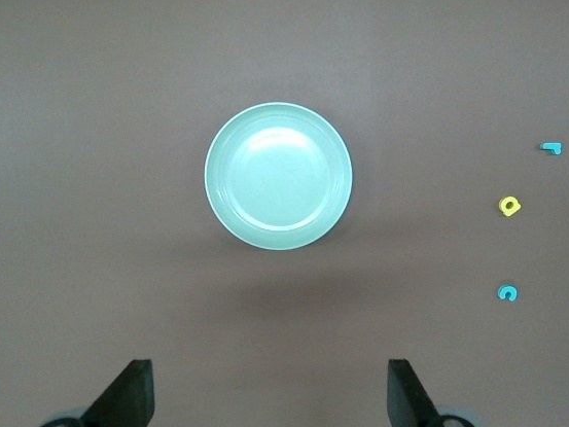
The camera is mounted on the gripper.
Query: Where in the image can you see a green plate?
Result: (278, 174)
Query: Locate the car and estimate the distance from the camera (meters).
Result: The camera can't see the car from here.
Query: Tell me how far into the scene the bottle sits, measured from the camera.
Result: I can't tell, because I don't see any bottle.
